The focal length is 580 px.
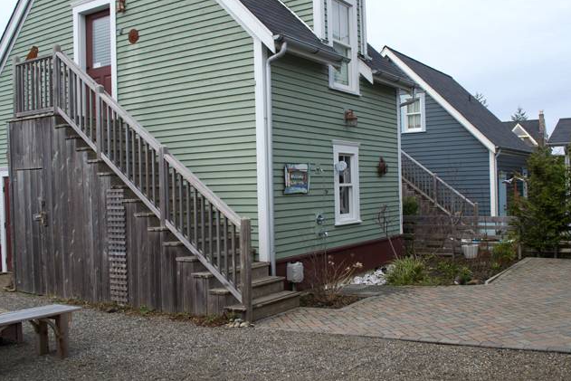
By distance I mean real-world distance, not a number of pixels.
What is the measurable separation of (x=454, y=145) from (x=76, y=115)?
14417 mm

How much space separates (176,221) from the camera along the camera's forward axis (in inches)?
346

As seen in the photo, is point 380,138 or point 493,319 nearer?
point 493,319

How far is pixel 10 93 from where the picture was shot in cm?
1381

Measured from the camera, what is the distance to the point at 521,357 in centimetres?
594

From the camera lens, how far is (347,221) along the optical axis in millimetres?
11714

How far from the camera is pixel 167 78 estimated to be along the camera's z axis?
35.3 feet

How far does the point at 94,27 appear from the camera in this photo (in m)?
12.3

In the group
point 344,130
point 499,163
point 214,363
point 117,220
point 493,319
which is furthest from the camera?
point 499,163

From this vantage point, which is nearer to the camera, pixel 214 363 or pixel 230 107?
pixel 214 363

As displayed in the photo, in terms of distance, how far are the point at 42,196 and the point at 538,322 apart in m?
8.29

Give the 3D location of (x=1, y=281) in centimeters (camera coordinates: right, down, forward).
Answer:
(-610, 196, 1259)

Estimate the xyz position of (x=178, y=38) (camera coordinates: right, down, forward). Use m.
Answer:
(-1.94, -2.77, 10.59)

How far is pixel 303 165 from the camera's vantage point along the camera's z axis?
1032 centimetres

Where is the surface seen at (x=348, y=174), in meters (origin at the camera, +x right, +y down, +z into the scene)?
(1.33, -0.34, 12.11)

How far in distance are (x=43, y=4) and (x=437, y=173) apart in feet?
46.5

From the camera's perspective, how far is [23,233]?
10.8m

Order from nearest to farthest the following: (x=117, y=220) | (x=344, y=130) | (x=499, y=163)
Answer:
(x=117, y=220) → (x=344, y=130) → (x=499, y=163)

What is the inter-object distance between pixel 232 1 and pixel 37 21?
5.84 meters

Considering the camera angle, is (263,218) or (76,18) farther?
(76,18)

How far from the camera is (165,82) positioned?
10.8 m

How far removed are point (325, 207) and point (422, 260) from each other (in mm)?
3036

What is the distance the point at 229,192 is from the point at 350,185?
3.09 m
